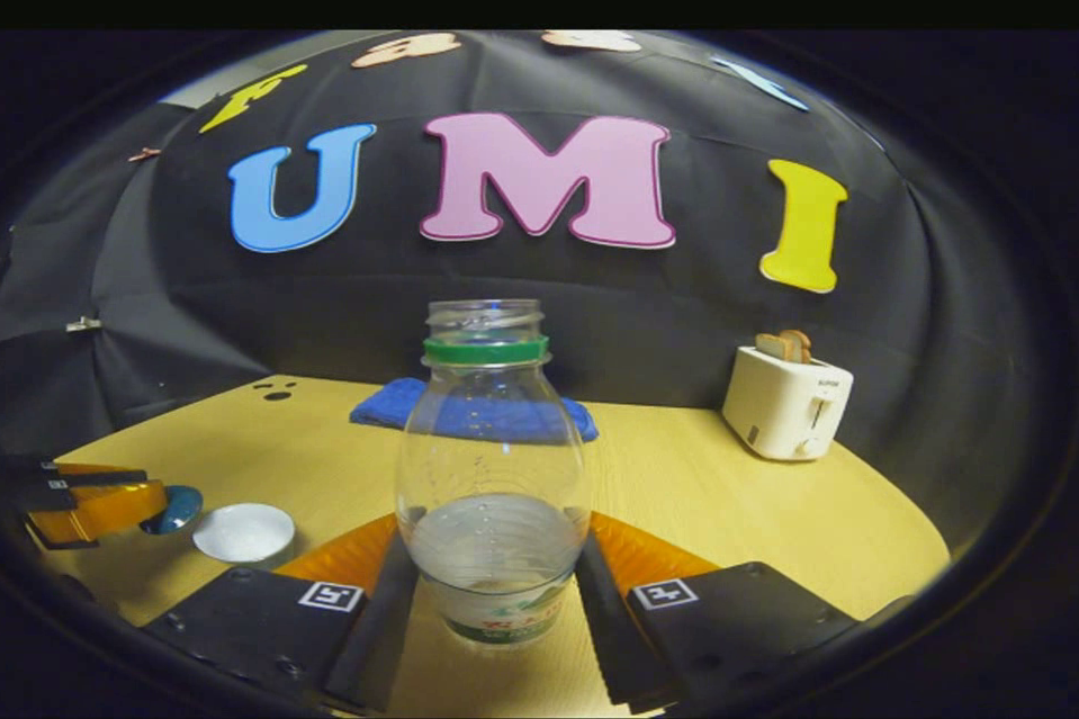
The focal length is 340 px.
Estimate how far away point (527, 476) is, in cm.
9.4
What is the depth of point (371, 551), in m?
0.10
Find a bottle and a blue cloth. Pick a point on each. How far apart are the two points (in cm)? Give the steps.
Bottle: pixel (488, 463), depth ≈ 9.2 cm
Blue cloth: pixel (519, 421), depth ≈ 9.4 cm
Gap in the image plane ≈ 1.5 cm
Depth gap = 9.4 - 9.2 = 0.2 cm
Distance = √(gap in the image plane² + depth gap²) = √(1.5² + 0.2²) = 1.5 cm
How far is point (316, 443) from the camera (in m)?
0.39
